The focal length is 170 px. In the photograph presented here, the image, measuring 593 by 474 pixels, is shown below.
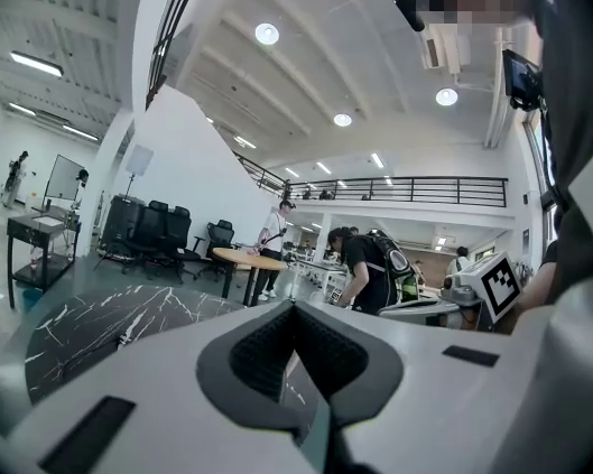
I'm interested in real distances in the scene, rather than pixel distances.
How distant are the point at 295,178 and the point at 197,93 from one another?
6.19 meters

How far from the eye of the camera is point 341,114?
4.13 metres

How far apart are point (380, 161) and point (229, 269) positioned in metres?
7.00

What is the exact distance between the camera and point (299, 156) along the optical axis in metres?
6.99

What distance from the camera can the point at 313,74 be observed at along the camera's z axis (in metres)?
3.90

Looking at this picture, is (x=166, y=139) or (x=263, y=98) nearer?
(x=166, y=139)

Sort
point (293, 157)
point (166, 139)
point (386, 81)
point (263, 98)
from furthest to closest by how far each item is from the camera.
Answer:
point (293, 157) → point (263, 98) → point (386, 81) → point (166, 139)

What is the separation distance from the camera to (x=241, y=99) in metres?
5.23

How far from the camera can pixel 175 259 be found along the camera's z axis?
7.491ft

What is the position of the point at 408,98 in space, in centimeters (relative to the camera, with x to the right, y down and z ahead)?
(349.9, -416.9, 367.2)

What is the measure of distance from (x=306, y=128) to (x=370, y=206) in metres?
4.39

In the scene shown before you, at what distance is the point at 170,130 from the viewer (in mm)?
2714

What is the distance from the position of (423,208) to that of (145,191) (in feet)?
21.45

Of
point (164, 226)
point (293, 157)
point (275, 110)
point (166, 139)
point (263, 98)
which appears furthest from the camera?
point (293, 157)

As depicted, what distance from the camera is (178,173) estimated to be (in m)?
3.04

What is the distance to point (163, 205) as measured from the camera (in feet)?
7.80

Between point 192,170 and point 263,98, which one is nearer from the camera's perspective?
point 192,170

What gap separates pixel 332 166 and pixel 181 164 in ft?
21.44

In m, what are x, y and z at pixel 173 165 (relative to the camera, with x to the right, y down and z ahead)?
(-2.620, -1.481, 2.916)

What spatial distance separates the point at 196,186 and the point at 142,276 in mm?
2273

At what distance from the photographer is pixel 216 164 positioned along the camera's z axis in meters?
3.67

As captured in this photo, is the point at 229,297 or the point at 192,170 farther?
the point at 192,170

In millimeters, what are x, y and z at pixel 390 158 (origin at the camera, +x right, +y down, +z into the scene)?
(3882, -3143, 6013)
